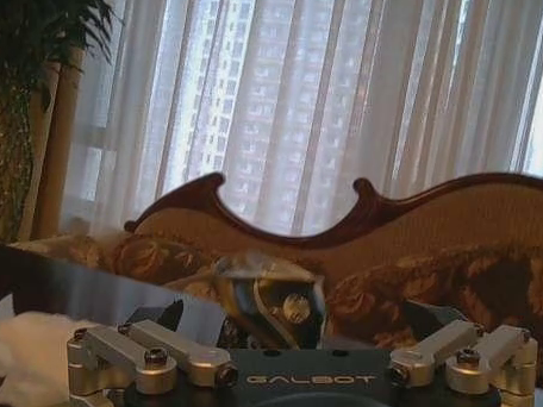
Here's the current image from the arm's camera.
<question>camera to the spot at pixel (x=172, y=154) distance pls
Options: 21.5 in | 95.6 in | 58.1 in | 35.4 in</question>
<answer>95.6 in</answer>
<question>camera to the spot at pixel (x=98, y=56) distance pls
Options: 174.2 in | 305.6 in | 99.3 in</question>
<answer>99.3 in</answer>
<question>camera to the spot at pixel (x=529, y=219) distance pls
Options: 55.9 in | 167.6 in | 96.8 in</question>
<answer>55.9 in</answer>
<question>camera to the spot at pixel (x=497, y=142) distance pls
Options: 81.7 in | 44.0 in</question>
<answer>81.7 in</answer>
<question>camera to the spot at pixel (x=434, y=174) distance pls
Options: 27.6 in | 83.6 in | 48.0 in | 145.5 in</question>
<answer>83.6 in</answer>
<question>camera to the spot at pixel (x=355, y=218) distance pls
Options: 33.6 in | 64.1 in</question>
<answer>64.1 in</answer>
